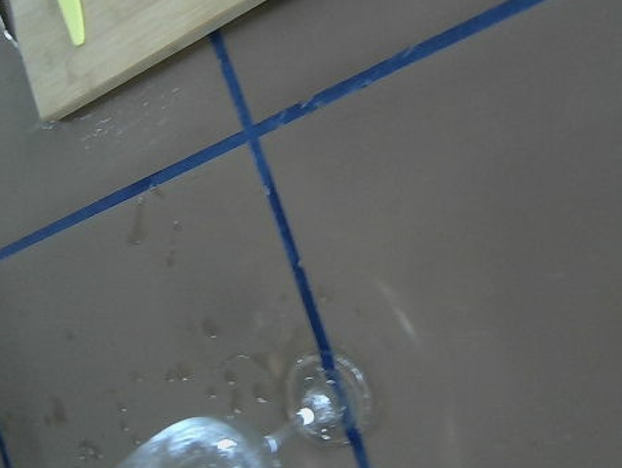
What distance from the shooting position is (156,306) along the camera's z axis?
537mm

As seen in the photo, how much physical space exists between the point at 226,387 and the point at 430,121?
0.264 m

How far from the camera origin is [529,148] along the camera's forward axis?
37.6 cm

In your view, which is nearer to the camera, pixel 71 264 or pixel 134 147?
pixel 134 147

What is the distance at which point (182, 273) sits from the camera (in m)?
0.520

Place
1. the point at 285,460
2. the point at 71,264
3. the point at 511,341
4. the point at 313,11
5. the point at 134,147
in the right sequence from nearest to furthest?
the point at 511,341 → the point at 313,11 → the point at 285,460 → the point at 134,147 → the point at 71,264

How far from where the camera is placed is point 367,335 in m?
0.445

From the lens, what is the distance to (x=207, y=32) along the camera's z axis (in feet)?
1.552

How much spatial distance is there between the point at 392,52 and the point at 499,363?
210 millimetres

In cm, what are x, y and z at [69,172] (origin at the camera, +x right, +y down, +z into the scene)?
(-21.5, -5.5, 56.9)

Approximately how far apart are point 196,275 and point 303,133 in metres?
0.149

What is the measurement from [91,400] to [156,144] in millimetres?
245

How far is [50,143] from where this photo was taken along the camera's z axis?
0.576 meters

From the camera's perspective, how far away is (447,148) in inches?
15.76

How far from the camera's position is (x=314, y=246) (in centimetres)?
45.7

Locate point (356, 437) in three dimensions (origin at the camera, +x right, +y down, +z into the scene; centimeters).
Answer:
(3.3, 14.4, 45.9)

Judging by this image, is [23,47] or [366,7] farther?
[23,47]

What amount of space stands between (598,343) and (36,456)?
530mm

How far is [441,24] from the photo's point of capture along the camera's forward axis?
15.40 inches

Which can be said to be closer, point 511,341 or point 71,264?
point 511,341

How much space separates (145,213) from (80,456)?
24.6 centimetres

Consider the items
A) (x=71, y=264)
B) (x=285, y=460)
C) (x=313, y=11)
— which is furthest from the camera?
(x=71, y=264)

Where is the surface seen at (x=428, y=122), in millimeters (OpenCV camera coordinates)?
(76, -72, 404)
